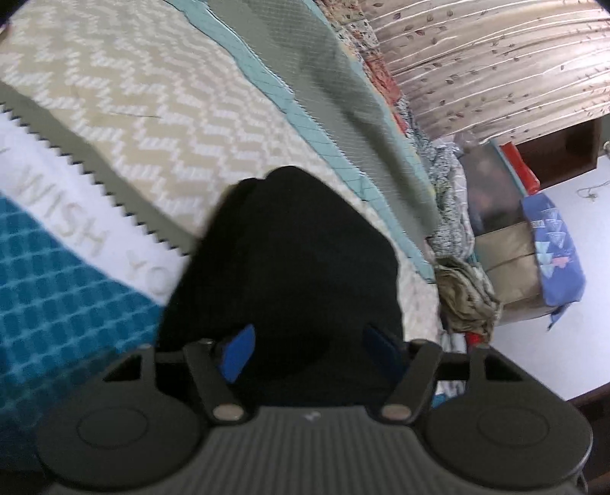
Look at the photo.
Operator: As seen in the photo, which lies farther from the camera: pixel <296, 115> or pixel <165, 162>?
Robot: Pixel <296, 115>
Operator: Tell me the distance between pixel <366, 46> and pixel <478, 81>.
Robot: About 0.764 m
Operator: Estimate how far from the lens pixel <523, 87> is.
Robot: About 1.016 m
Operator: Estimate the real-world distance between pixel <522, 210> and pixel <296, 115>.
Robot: About 1.155 m
